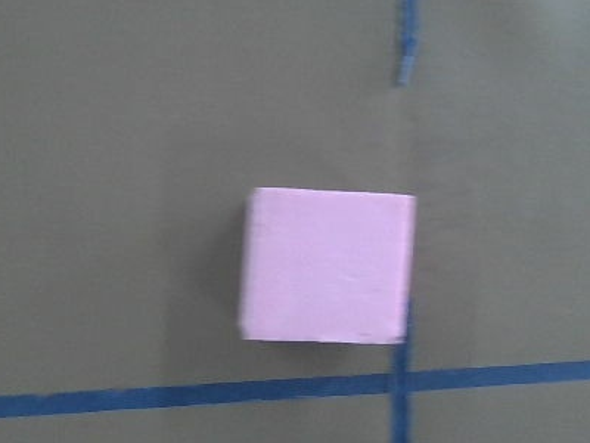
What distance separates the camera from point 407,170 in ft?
1.11

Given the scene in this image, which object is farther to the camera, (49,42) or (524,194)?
(524,194)

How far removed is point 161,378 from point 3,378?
0.07 meters

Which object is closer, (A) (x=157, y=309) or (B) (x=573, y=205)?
(A) (x=157, y=309)

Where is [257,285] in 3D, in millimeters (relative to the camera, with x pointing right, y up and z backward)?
(-15, -25, -266)

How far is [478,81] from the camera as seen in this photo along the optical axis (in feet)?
1.13

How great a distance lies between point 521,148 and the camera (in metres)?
0.34

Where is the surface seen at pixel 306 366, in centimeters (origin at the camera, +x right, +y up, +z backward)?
(0.5, -7.0, -32.6)

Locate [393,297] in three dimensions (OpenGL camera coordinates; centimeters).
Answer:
(3.9, -3.1, -27.3)

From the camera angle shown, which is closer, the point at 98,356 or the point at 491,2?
the point at 98,356

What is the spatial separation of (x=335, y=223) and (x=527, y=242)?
0.12m

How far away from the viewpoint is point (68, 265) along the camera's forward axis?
1.032ft

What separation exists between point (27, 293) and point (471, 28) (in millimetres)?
248

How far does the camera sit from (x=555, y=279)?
1.130ft

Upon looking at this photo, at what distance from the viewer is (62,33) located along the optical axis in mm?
319

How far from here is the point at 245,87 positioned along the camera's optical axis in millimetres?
329

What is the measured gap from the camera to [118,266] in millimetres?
318

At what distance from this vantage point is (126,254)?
1.044ft

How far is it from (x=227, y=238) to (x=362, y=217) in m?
0.08

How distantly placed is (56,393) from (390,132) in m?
0.20

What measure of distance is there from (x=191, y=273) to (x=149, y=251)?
0.02 metres
